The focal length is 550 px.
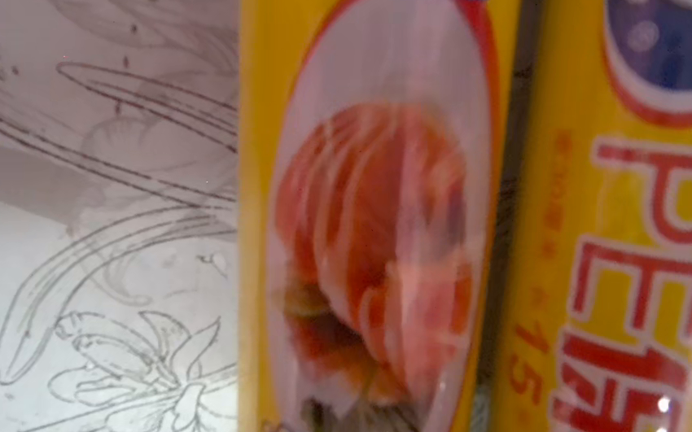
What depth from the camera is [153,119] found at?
0.351 feet

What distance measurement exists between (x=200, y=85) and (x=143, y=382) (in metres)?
0.062

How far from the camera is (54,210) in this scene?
11.2 cm

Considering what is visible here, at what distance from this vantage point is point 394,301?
0.072 metres

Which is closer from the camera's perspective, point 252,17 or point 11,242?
point 252,17

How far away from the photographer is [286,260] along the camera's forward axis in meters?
0.073

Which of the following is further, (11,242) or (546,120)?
(11,242)

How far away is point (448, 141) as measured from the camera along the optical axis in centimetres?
6.9

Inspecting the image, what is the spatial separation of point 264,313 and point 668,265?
0.054m

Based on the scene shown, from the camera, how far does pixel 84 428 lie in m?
0.124

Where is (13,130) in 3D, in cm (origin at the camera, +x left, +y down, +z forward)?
(6.5, -1.6, 10.8)

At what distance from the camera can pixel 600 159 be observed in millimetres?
73

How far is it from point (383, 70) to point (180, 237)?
0.211 ft

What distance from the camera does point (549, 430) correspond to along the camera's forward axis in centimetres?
8.4

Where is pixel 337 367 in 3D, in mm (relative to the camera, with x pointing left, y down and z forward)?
(1, 19, 75)

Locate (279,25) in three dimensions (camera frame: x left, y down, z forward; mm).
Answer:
(8, -22, 68)

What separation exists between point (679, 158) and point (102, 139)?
9.8 centimetres

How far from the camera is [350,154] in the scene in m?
0.068

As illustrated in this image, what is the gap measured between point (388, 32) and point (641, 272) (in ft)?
0.145

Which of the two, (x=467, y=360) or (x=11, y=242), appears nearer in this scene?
(x=467, y=360)

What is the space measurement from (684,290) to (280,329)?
0.054 m
